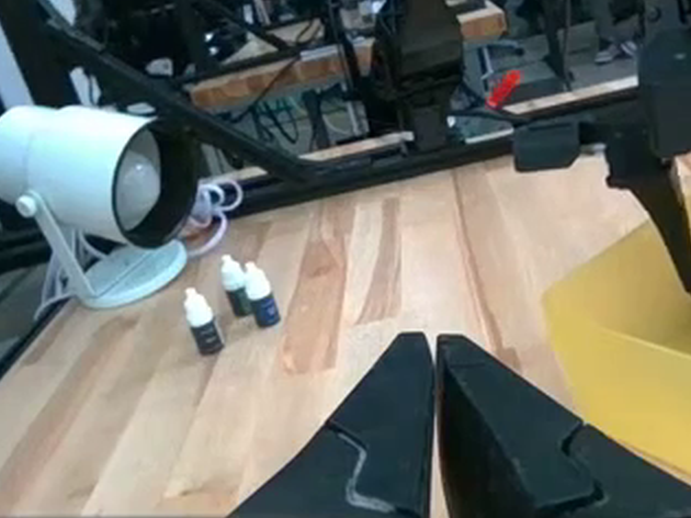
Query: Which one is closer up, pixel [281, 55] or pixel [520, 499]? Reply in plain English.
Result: It looks like pixel [520, 499] is nearer.
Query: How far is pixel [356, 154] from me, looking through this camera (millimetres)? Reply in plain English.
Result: 803 millimeters or so.
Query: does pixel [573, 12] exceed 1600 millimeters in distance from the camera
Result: Yes.
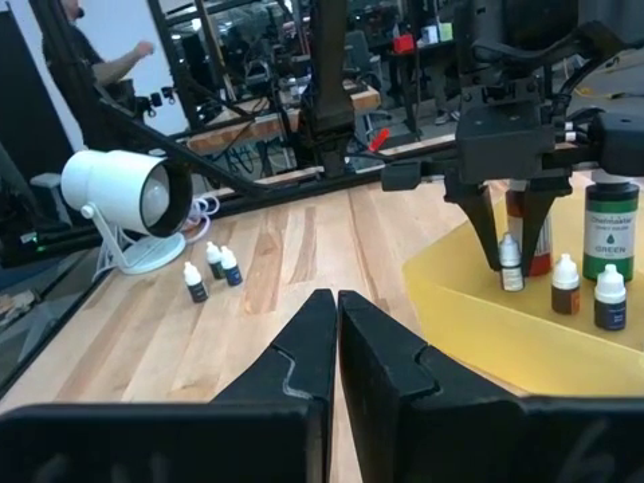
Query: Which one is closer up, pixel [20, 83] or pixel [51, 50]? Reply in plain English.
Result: It looks like pixel [51, 50] is nearer.
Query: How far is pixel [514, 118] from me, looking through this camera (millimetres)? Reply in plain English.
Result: 279 millimeters or so.
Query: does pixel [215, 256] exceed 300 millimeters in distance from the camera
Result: Yes.
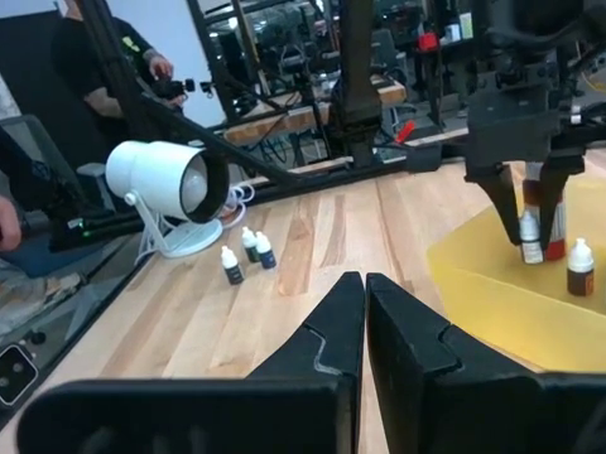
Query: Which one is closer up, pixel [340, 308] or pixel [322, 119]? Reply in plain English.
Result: It looks like pixel [340, 308] is nearer.
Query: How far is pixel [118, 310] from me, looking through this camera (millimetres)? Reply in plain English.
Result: 534 millimeters or so.
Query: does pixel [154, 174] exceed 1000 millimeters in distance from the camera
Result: No.
